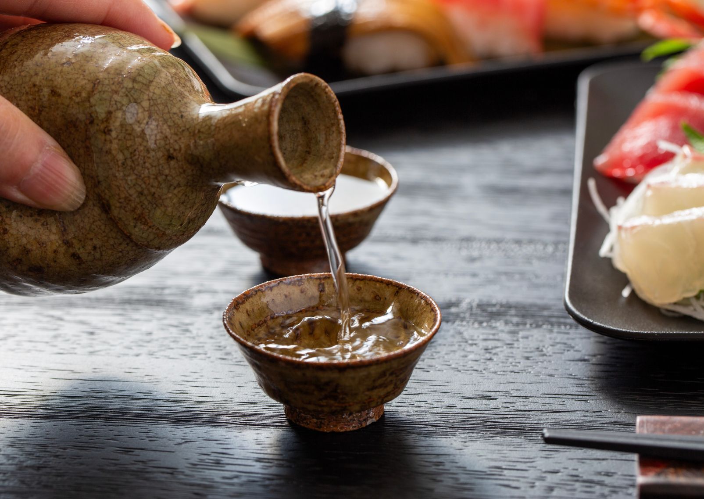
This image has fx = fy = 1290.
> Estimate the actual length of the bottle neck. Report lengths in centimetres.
4.2 centimetres.
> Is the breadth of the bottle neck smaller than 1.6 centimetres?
No.
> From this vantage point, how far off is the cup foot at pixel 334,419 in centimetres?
36.7 centimetres.
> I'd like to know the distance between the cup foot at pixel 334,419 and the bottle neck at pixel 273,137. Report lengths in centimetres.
8.6 centimetres.
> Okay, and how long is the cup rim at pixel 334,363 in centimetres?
5.8 centimetres.
